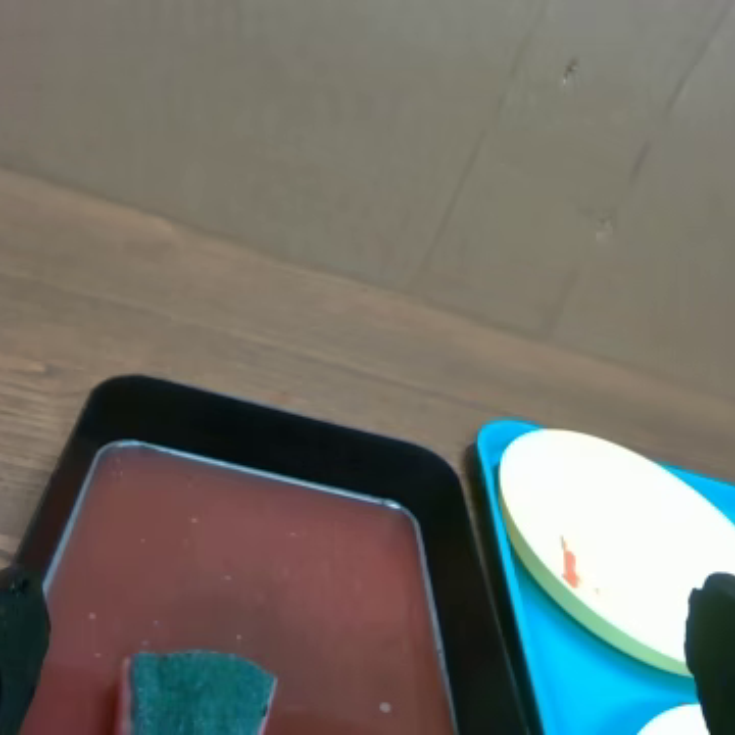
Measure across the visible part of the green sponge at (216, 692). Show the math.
Real span ≈ 4.6 cm
Opposite edges: (129, 692), (274, 692)
Span in pixels = 274 - 129 = 145 px
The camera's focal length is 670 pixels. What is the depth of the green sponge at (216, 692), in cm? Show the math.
Distance from the camera = focal length × real span / span in pixels = 670 × 4.6 / 145 = 21.3 cm
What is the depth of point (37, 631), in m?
0.093
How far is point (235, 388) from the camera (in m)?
0.414
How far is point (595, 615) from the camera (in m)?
0.335
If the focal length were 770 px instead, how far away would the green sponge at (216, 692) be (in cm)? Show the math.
Distance from the camera = focal length × real span / span in pixels = 770 × 4.6 / 145 = 24.4 cm
